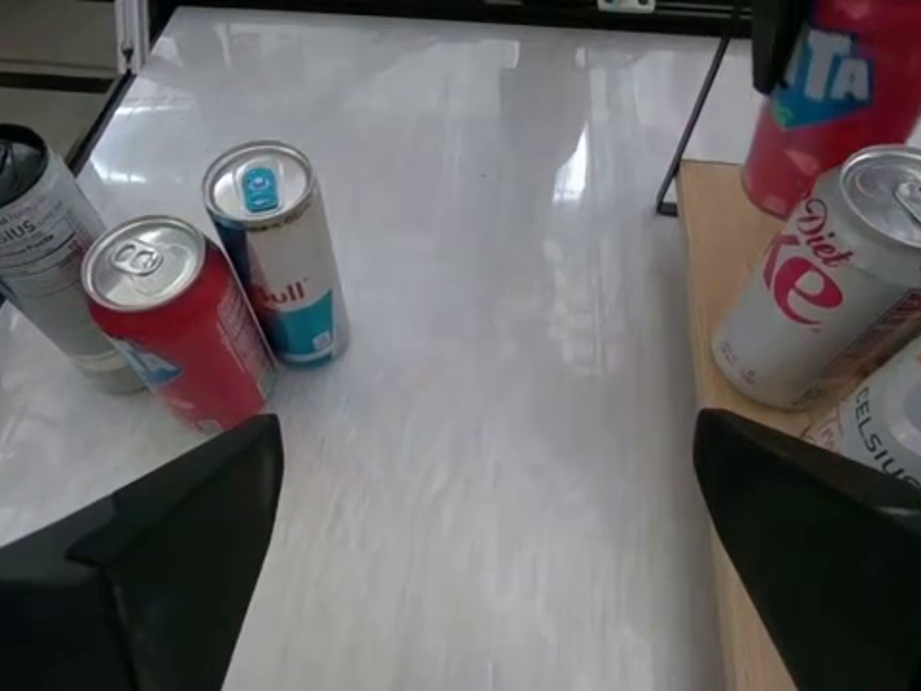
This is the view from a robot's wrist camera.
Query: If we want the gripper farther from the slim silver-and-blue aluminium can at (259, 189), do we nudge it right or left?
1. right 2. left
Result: 1
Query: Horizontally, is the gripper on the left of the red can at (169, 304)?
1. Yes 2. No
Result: 2
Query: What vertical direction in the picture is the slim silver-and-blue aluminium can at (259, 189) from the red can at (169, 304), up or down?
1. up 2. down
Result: 1
